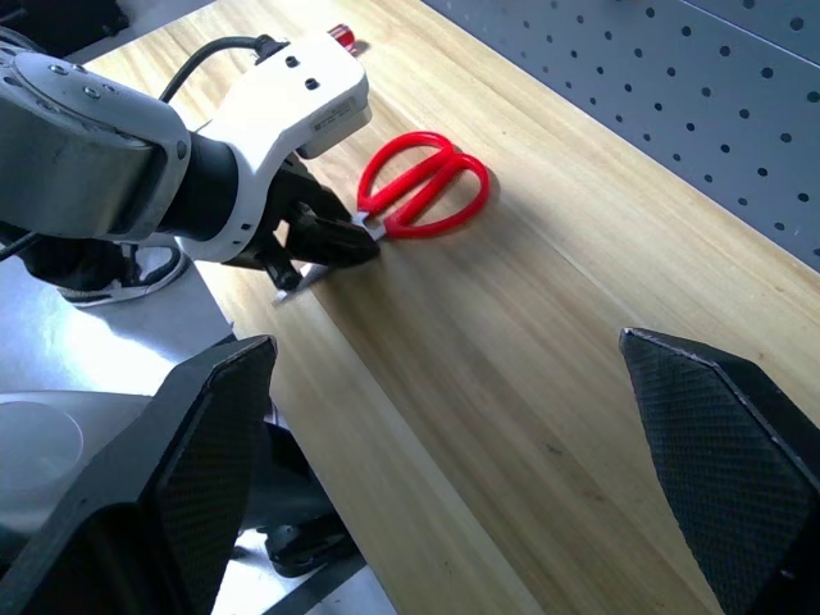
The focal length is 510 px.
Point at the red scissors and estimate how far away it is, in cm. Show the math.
Location: (449, 160)
Opposite edges: (359, 185), (490, 185)
Size in pixels = 490 - 359 = 131 px
Real size: about 9.4 cm
Distance = focal length * real size / size in pixels = 510 * 9.4 / 131 = 36.6 cm
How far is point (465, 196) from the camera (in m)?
0.355
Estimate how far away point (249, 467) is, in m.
0.086
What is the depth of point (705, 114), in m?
0.295
